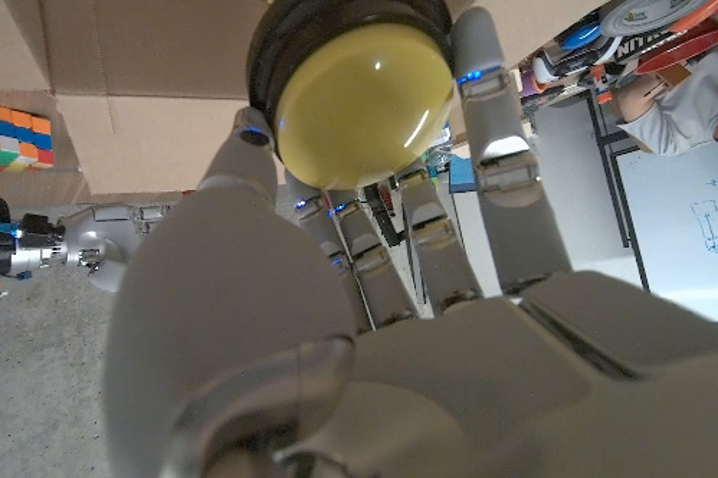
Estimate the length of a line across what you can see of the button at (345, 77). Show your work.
Actual span ≈ 7.3 cm
Endpoints: (246, 77), (453, 77)
Span in pixels = 453 - 246 = 207 px
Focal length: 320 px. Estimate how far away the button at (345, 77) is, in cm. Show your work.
Distance = focal length × actual span / span in pixels = 320 × 7.3 / 207 = 11.3 cm
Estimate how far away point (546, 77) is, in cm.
73.6
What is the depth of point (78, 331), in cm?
75.0
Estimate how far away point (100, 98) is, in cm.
23.8
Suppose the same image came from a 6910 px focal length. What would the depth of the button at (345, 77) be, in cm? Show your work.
Distance = focal length × actual span / span in pixels = 6910 × 7.3 / 207 = 243.7 cm
